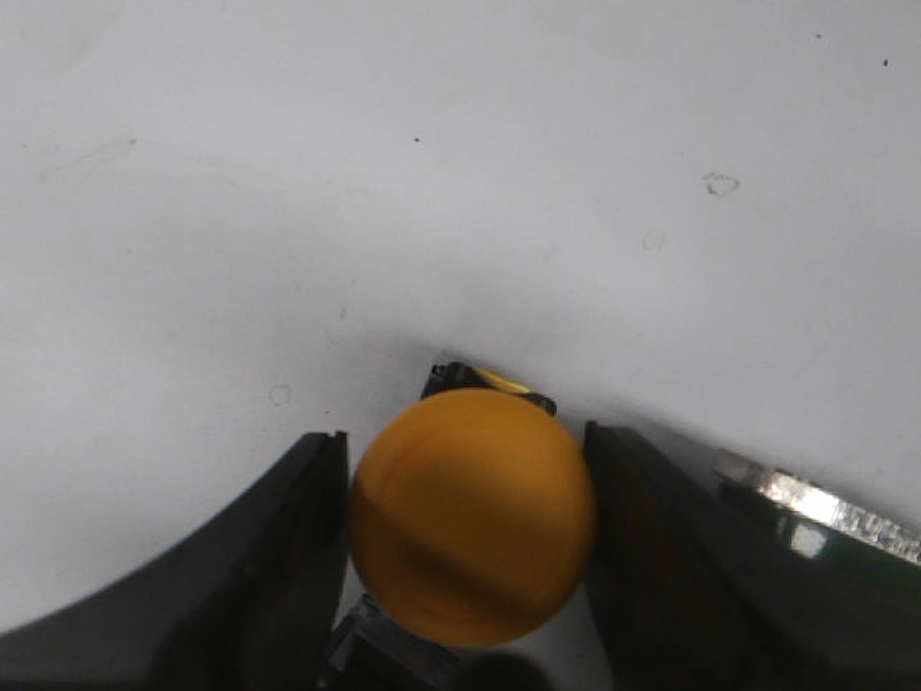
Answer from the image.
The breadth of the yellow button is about 3.8 centimetres.
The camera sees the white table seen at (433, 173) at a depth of 18.4 centimetres.
